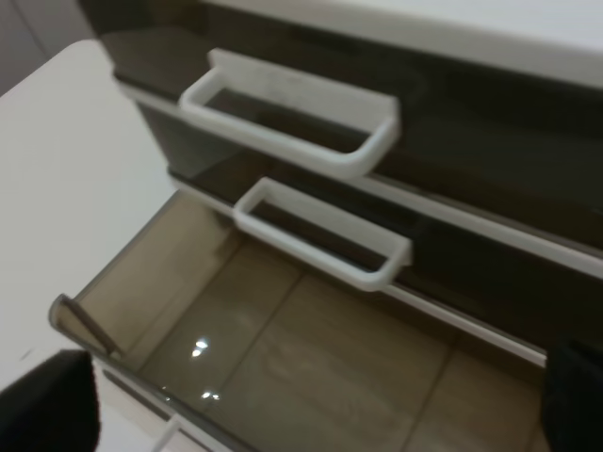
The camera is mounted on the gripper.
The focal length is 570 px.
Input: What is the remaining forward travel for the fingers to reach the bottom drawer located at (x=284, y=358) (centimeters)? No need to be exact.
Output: 27
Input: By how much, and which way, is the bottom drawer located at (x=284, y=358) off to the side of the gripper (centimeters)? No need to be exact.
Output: 1 left
